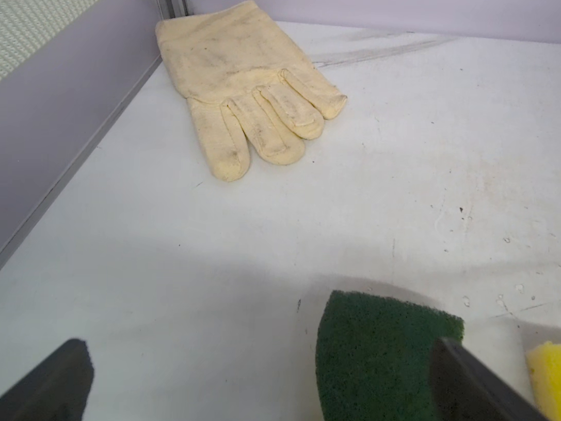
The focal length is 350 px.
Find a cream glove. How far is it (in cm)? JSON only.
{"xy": [256, 92], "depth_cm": 32.6}
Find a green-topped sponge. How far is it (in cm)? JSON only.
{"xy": [377, 335], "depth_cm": 17.4}
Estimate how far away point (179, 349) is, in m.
0.20
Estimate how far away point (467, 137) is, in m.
0.28
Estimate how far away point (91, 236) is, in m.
0.25
